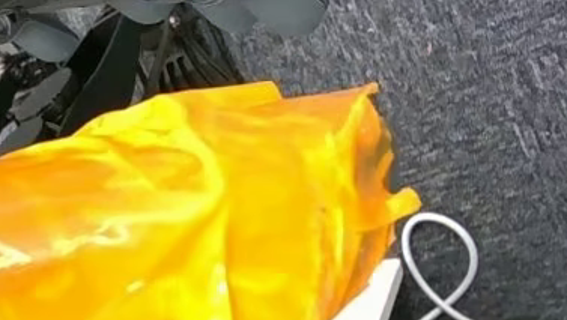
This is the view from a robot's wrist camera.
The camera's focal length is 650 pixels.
distance from camera to the spot at <551, 8>?
0.594m

Tell me the distance from the viewpoint to the spot at <442, 190>.
0.657m

Give the depth of the spot at <412, 248> relative to the camera.
0.676m

